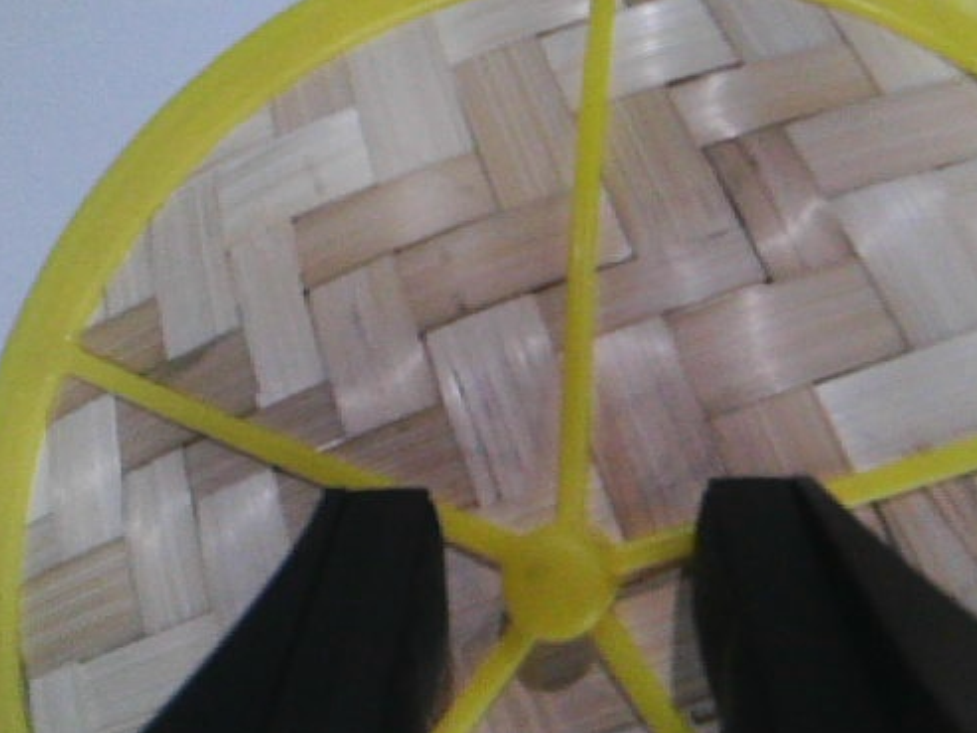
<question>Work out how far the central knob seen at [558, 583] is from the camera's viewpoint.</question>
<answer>It's roughly 13.7 cm from the lens.</answer>
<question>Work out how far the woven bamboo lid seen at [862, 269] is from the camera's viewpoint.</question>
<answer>It's roughly 14.8 cm from the lens.</answer>
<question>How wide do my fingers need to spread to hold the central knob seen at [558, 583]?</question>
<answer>Probably around 1.5 cm.</answer>
